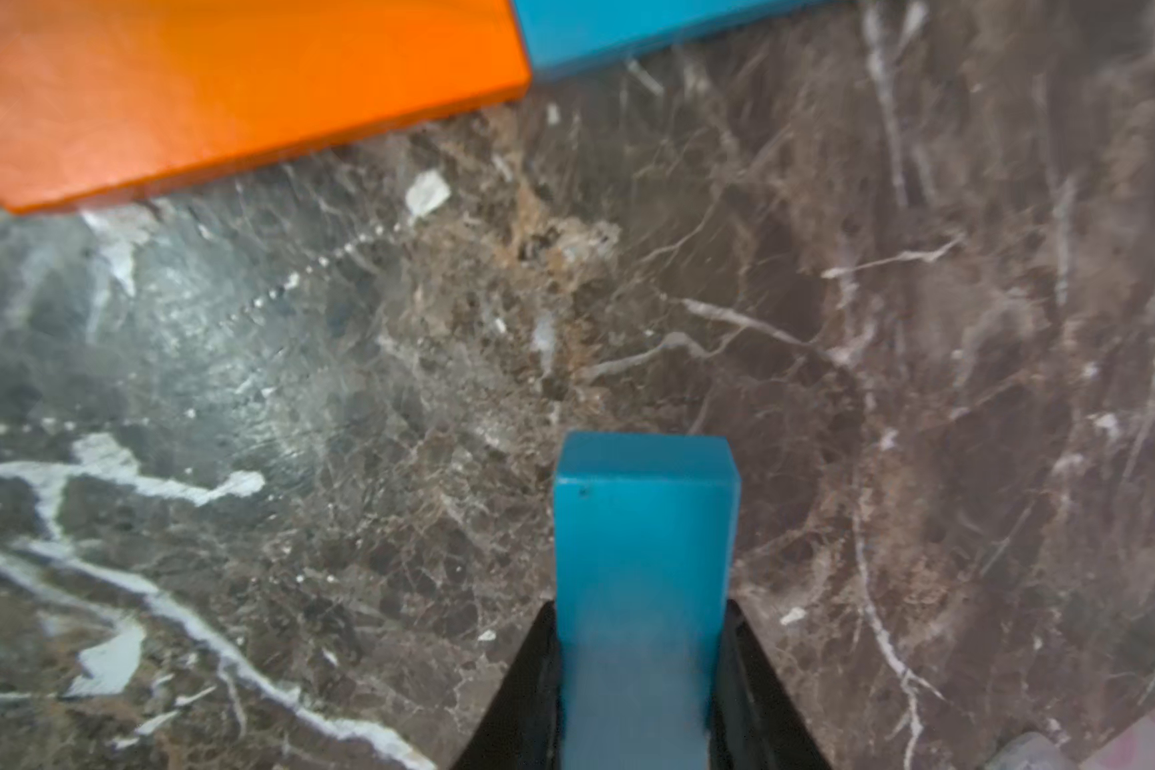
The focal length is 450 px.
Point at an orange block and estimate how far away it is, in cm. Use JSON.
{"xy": [175, 75], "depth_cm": 7.4}
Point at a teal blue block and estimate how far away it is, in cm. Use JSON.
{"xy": [647, 493], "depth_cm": 7.0}
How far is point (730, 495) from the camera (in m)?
0.072
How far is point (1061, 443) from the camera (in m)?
0.203
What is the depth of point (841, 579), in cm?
18.5
